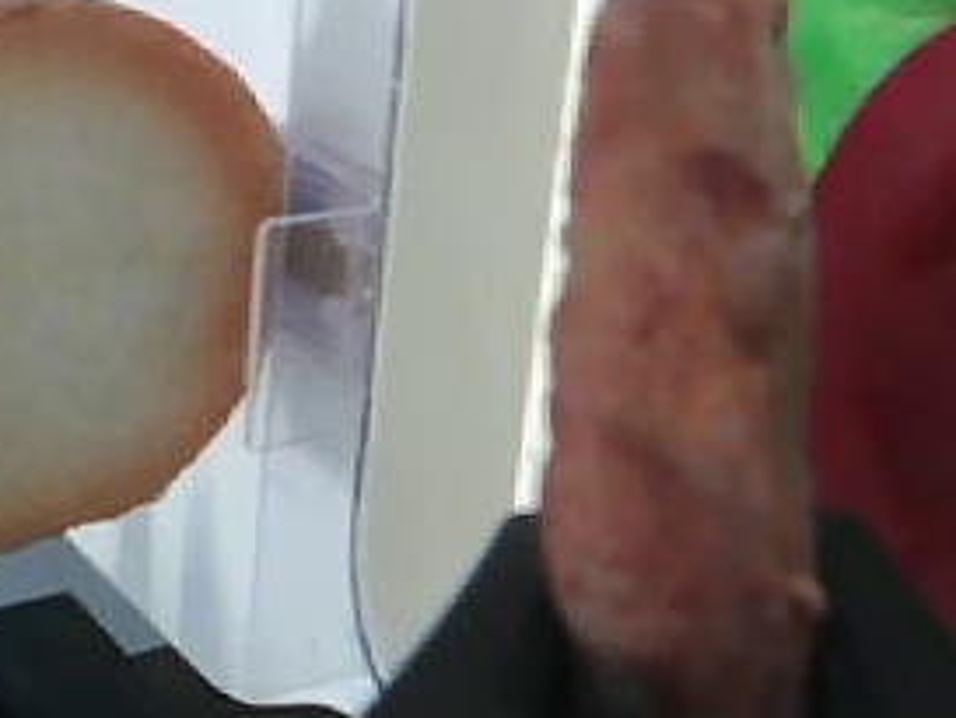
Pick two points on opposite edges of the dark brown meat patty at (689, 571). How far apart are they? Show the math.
Physical span ≈ 1.6 cm
Edges: (548, 575), (817, 568)
Span in pixels = √((817 - 548)² + (575 - 568)²) = 269 px
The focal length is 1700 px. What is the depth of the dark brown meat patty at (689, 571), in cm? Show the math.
Depth = focal length · physical span / span in pixels = 1700 · 1.6 / 269 = 10.1 cm
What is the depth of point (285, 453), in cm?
33.9
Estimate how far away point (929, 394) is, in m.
0.172
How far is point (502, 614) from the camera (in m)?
0.100
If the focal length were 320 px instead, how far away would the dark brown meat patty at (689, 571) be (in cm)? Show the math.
Depth = focal length · physical span / span in pixels = 320 · 1.6 / 269 = 1.9 cm
